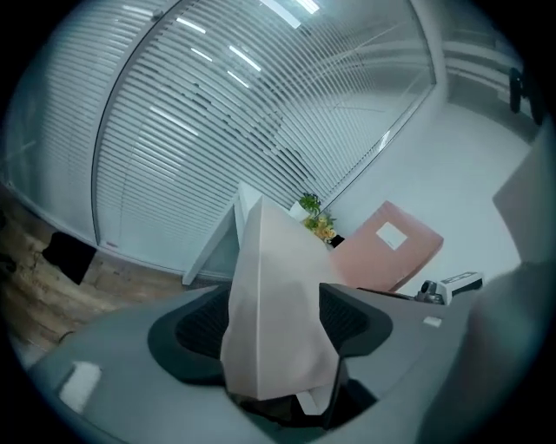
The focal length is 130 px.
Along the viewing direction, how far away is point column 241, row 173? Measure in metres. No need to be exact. 0.48 metres
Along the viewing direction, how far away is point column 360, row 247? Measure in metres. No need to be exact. 0.39 metres
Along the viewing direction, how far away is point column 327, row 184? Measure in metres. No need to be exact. 0.69 metres
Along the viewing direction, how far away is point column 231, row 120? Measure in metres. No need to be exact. 0.35 metres
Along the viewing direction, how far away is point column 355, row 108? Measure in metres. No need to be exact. 0.44 metres
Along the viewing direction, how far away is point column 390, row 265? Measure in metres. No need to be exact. 0.28 metres
